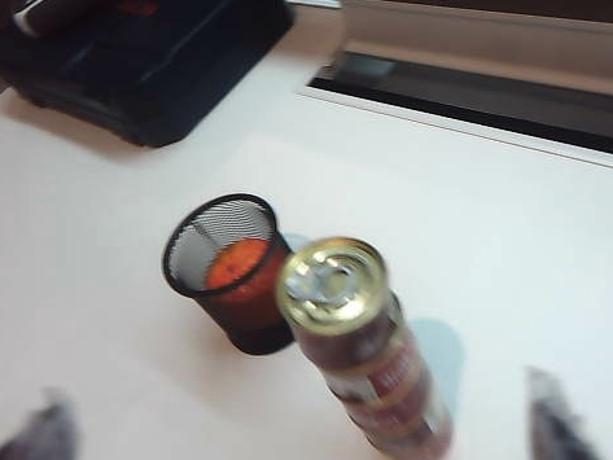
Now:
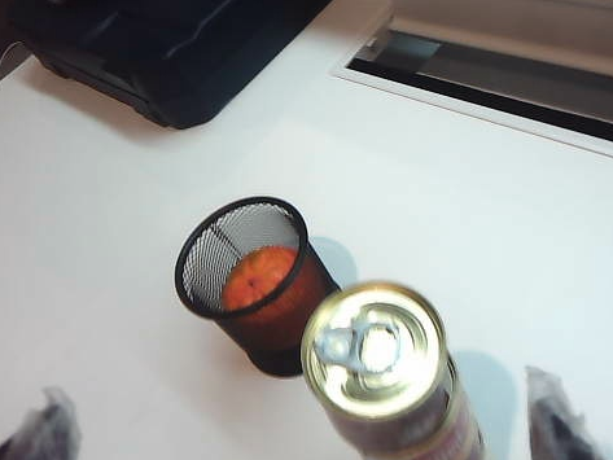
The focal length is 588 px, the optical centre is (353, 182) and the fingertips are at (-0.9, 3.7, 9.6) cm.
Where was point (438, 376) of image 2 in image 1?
[383, 303]
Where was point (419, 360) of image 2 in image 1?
[368, 292]
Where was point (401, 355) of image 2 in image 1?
[353, 289]
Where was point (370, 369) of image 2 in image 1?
[329, 300]
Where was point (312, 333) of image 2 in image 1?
[283, 278]
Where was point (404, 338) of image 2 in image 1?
[356, 277]
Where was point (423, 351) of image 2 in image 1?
[370, 285]
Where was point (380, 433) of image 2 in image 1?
[339, 349]
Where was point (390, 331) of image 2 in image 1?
[345, 272]
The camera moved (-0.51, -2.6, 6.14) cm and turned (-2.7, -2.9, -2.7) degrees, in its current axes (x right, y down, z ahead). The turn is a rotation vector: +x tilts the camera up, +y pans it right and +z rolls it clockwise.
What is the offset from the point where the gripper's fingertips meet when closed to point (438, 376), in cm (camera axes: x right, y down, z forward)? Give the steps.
In image 1: (383, 303)
Lens distortion: small
With the camera's turn undone = (383, 303) rotated by (2.7, 2.9, 2.7) degrees = (407, 277)
Parallax in y = 277 - 376 = -99 px
Pixels from centre = 277 - 182 = 95 px
Depth = (focal length * move down - pixels from centre * move ahead) / parallax = (588 * (-2.6) - 95 * 6.14) / (-99) = (-1528.8 - 583.3) / (-99) = -2112.1 / (-99) = 21.3 cm
Right of the camera = (x - centre x) * depth / focal length = (438 - 353) * 21.3 / 588 = 3.1 cm
Down from the camera = (y - centre y) * depth / focal length = (376 - 182) * 21.3 / 588 = 7.0 cm
From the fingertips = (right, down, depth) - fingertips = (3.1, 7.0, 21.3) - (-0.9, 3.7, 9.6) = (4.0, 3.3, 11.7) cm
Between the fingers? no
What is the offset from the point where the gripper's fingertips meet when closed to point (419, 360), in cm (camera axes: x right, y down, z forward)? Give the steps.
In image 1: (368, 292)
Lens distortion: small
With the camera's turn undone = (368, 292) rotated by (2.7, 2.9, 2.7) degrees = (393, 265)
Parallax in y = 265 - 360 = -95 px
Pixels from centre = 265 - 182 = 83 px
Depth = (focal length * move down - pixels from centre * move ahead) / parallax = (588 * (-2.6) - 83 * 6.14) / (-95) = (-1528.8 - 509.62) / (-95) = -2038.42 / (-95) = 21.5 cm
Right of the camera = (x - centre x) * depth / focal length = (419 - 353) * 21.5 / 588 = 2.4 cm
Down from the camera = (y - centre y) * depth / focal length = (360 - 182) * 21.5 / 588 = 6.5 cm
From the fingertips = (right, down, depth) - fingertips = (2.4, 6.5, 21.5) - (-0.9, 3.7, 9.6) = (3.3, 2.8, 11.9) cm
Between the fingers? no
